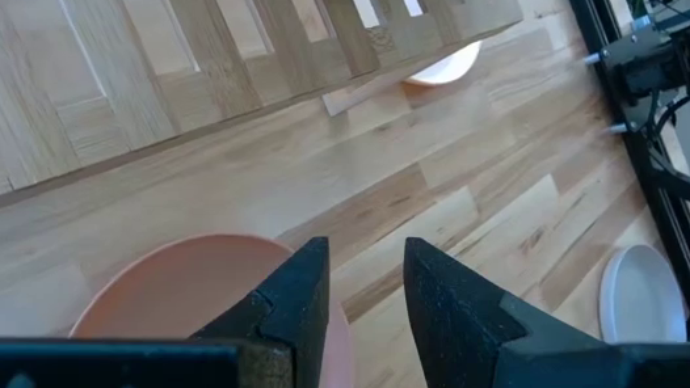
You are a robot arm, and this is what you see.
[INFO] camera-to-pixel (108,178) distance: 25.7cm
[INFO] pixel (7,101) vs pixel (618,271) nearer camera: pixel (7,101)
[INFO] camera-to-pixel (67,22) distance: 10.7cm
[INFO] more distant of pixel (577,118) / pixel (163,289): pixel (577,118)
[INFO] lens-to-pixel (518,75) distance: 51.4cm
